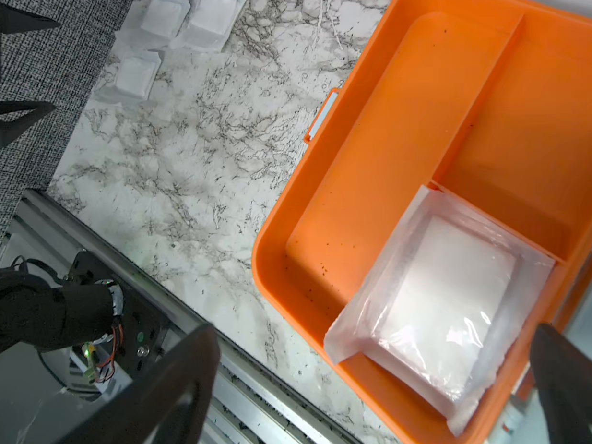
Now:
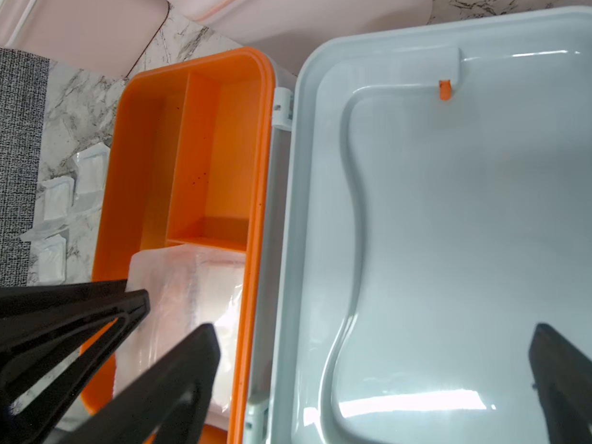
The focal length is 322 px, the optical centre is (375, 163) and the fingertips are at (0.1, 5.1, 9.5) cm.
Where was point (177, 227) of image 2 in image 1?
[441, 169]
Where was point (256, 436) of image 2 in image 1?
[510, 442]
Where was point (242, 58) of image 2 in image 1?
out of view
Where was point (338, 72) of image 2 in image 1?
out of view
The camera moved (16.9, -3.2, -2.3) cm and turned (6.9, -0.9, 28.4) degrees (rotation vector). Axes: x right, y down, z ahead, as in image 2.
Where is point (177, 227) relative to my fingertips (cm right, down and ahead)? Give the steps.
Match in image 1: (441, 169)
Lens distortion: small
Without the rotation = (441, 169) rotated by (-6.9, 0.9, -28.4) degrees = (451, 173)
Shift in x = 451 - 177 = 274 px
Pixels from centre = 451 - 375 = 76 px
Depth = (focal length × move right - pixels from centre × move ahead) / shift = (322 × 16.9 - 76 × (-2.3)) / 274 = (5441.8 - (-174.8)) / 274 = 5616.6 / 274 = 20.5 cm
Right of the camera ≈ -12.6 cm
Down from the camera ≈ 3.8 cm
Offset = (right, down, depth) - fingertips = (-12.6, 3.8, 20.5) - (0.1, 5.1, 9.5) = (-12.7, -1.3, 11.0) cm
Between the fingers? no
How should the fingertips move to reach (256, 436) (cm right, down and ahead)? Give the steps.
Match in image 1: (510, 442)
Lens distortion: small
Without the rotation = (510, 442) rotated by (-6.9, 0.9, -28.4) degrees = (671, 403)
Shift in x = 671 - 256 = 415 px
Pixels from centre = 671 - 375 = 296 px
Depth = (focal length × move right - pixels from centre × move ahead) / shift = (322 × 16.9 - 296 × (-2.3)) / 415 = (5441.8 - (-680.8)) / 415 = 6122.6 / 415 = 14.8 cm
Right of the camera ≈ -5.4 cm
Down from the camera ≈ 11.7 cm
Offset = (right, down, depth) - fingertips = (-5.4, 11.7, 14.8) - (0.1, 5.1, 9.5) = (-5.5, 6.6, 5.3) cm
Between the fingers? no
